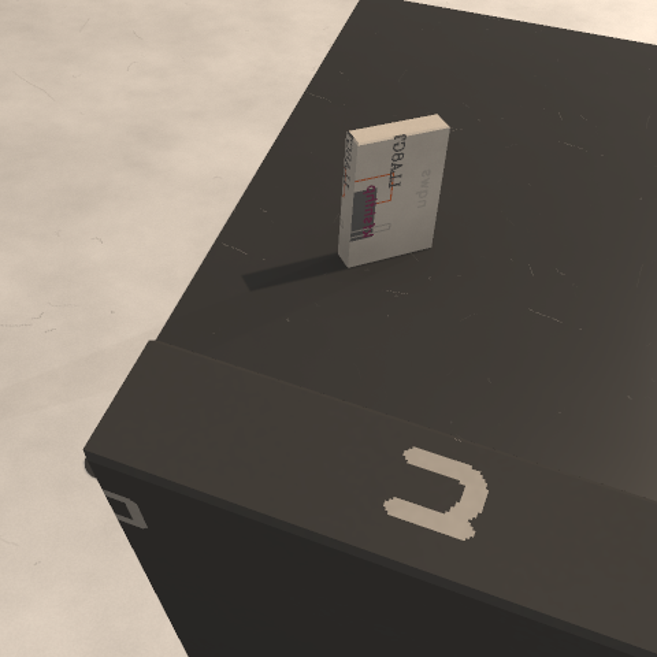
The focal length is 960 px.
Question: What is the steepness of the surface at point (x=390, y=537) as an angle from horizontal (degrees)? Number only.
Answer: 12

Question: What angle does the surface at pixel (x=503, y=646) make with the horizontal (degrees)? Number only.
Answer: 78

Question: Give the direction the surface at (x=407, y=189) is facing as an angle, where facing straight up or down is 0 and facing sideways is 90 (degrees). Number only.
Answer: 90

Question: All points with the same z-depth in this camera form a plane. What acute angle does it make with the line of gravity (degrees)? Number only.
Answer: 43

